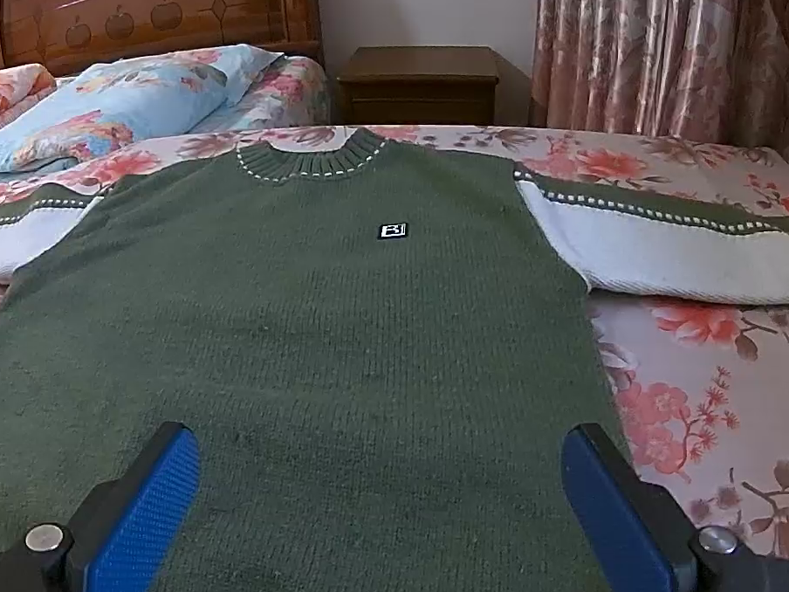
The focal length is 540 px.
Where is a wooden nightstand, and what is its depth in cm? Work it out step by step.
Pixel: (387, 84)
Edge pixels: (339, 85), (496, 85)
Size in pixels = 496 - 339 = 157 px
Real size ≈ 45.5 cm
Depth = focal length * real size / size in pixels = 540 * 45.5 / 157 = 156.5 cm
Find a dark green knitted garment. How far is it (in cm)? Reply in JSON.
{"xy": [382, 561], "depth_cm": 19.9}
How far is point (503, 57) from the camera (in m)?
1.712
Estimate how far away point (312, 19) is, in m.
1.640
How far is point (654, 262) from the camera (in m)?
0.353
